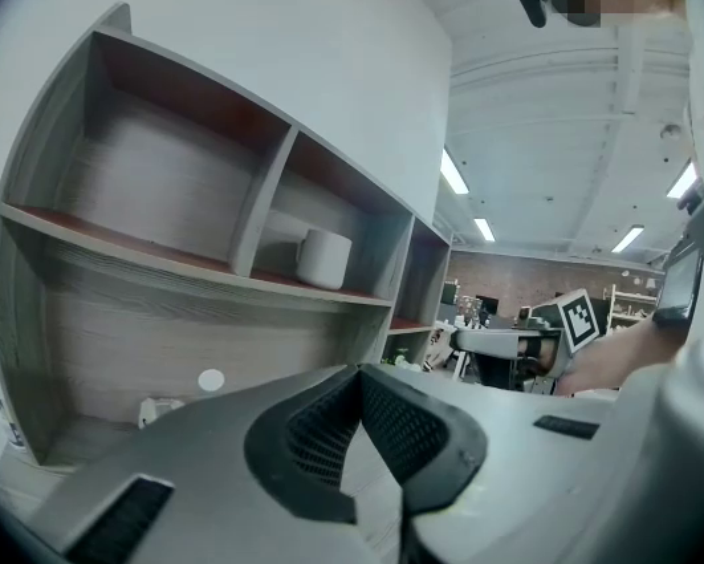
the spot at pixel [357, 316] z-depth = 20.6 inches
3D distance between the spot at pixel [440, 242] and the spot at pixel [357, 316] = 14.5 inches
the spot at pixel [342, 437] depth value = 3.4 inches
